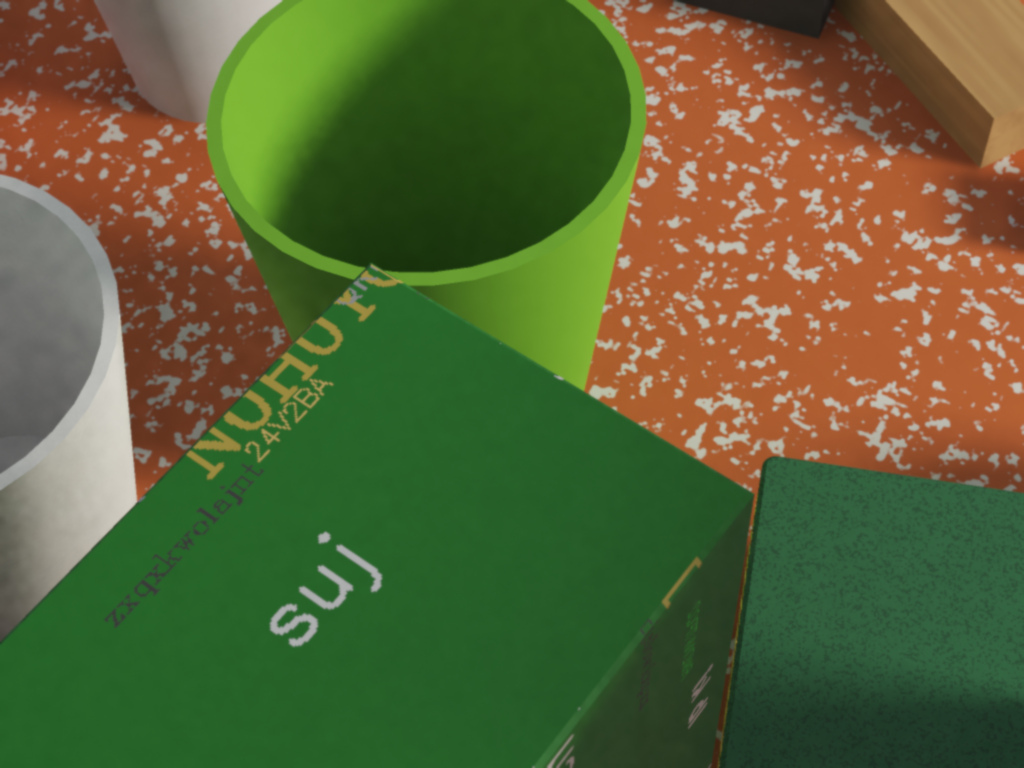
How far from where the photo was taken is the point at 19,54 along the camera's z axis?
51.4 cm

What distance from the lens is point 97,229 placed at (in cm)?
47.8

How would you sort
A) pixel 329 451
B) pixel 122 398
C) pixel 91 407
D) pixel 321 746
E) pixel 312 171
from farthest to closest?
1. pixel 312 171
2. pixel 122 398
3. pixel 91 407
4. pixel 329 451
5. pixel 321 746

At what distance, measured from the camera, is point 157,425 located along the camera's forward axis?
443 millimetres

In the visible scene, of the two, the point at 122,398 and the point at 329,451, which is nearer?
the point at 329,451

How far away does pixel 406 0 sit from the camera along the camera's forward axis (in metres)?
0.387

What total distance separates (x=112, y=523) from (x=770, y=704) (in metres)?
0.145

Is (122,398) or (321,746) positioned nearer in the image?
(321,746)

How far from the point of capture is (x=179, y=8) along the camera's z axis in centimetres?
45.2

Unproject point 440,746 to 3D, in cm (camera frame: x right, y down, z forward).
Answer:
(-0.9, 4.5, 22.7)

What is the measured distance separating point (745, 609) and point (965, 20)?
0.648 feet

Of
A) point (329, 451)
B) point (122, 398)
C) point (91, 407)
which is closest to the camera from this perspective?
point (329, 451)

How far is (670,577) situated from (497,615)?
2.3 centimetres

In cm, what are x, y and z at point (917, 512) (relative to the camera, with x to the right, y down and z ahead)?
(8.4, 2.7, 37.7)

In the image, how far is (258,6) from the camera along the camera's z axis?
1.519 feet

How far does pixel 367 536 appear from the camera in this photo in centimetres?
24.4

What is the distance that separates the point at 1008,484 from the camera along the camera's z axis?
1.401ft

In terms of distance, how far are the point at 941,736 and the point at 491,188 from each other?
0.532ft

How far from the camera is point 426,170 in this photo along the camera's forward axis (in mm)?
424

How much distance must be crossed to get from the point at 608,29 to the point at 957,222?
143 mm

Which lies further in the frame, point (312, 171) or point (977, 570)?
point (312, 171)

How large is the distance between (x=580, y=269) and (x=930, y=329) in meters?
0.133

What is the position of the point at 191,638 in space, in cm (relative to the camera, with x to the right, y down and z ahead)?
(-4.2, 3.3, 23.6)
